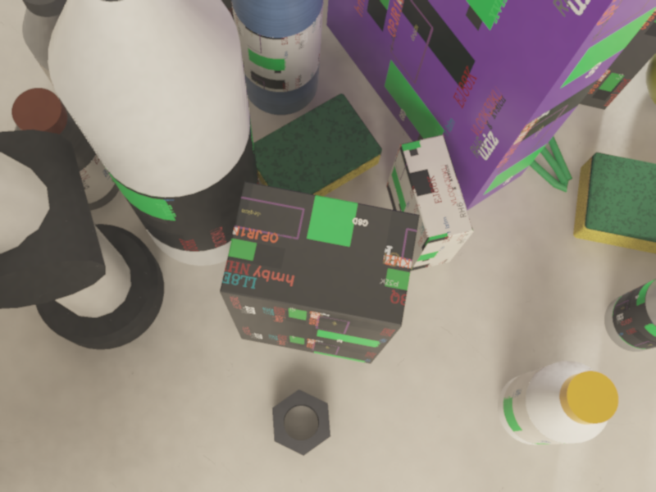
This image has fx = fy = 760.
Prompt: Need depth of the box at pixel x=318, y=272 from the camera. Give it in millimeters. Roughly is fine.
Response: Roughly 393 mm

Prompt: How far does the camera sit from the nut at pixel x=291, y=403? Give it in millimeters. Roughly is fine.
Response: Roughly 517 mm

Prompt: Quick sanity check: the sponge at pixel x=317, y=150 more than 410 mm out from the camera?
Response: Yes

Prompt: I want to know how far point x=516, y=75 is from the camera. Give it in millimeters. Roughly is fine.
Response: Roughly 407 mm

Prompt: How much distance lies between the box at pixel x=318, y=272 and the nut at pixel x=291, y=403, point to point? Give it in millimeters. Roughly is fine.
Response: Roughly 157 mm

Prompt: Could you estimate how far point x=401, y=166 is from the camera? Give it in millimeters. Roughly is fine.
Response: Roughly 517 mm

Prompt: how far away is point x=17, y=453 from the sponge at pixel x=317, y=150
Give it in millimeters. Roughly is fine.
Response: Roughly 300 mm

